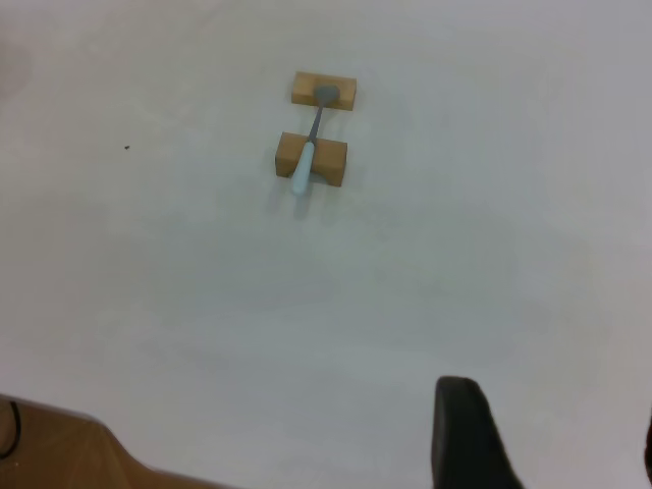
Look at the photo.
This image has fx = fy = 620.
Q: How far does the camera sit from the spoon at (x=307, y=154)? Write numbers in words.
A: fifty-four centimetres
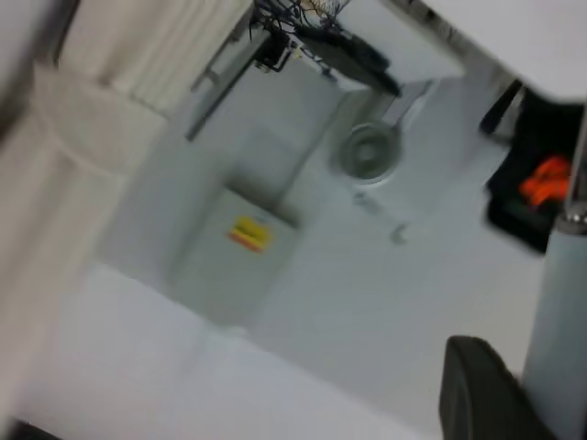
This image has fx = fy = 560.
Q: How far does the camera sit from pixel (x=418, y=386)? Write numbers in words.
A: three hundred thirty-five centimetres
